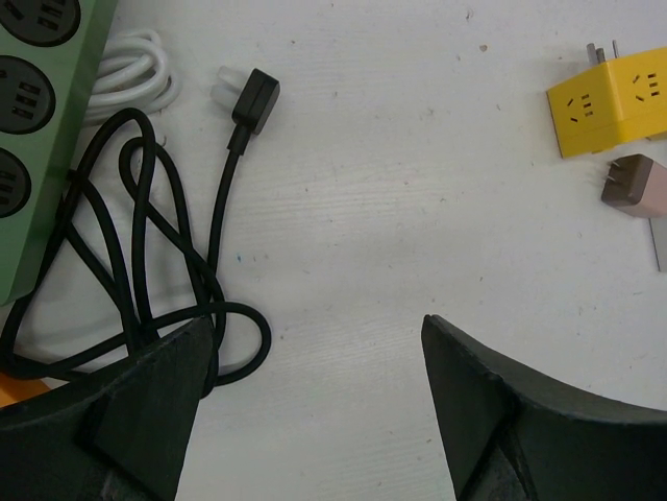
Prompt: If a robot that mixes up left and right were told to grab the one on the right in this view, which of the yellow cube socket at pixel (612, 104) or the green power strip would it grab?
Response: the green power strip

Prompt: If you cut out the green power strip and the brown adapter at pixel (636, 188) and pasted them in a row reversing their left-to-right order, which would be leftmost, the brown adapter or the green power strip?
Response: the brown adapter

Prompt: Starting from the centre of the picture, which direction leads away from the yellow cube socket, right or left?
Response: left

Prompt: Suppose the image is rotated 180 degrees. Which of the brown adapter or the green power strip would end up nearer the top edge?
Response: the brown adapter

